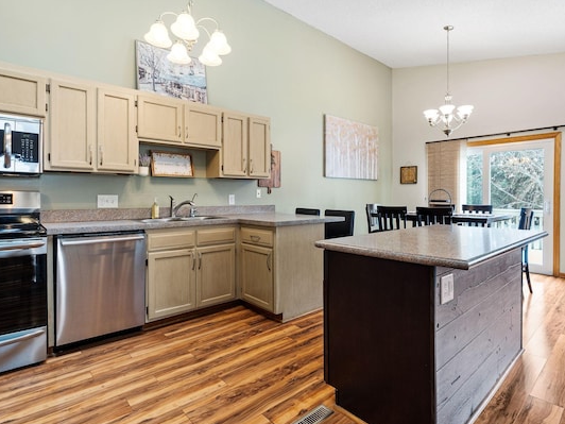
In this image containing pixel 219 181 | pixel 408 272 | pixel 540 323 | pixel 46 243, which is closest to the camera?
pixel 408 272

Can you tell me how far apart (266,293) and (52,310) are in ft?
5.14

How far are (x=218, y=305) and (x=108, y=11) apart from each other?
2.85 meters

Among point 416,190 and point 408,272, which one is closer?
point 408,272

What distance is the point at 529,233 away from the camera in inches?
78.0

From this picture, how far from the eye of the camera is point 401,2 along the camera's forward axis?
12.5ft

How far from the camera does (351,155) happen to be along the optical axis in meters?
5.44

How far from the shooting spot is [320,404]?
1837mm

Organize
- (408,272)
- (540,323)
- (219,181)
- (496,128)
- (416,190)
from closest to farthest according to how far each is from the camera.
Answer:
(408,272) → (540,323) → (219,181) → (496,128) → (416,190)

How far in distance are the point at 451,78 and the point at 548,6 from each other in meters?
1.95

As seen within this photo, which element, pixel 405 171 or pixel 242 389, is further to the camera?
pixel 405 171

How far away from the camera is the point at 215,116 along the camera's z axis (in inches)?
135

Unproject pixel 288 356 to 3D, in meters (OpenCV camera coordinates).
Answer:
(0.04, 1.01, 2.40)

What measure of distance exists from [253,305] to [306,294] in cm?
52

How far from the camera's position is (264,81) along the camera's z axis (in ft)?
14.0

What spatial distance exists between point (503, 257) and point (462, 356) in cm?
73

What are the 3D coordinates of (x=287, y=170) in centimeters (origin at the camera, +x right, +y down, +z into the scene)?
(7, -55, 452)

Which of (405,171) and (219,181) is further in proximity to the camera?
(405,171)

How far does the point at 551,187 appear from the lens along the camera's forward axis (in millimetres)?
4587

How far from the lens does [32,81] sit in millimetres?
2502

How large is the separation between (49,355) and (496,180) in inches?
226

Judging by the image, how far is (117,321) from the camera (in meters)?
2.69

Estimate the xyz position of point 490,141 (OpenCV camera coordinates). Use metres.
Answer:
(3.21, -1.08, 5.10)
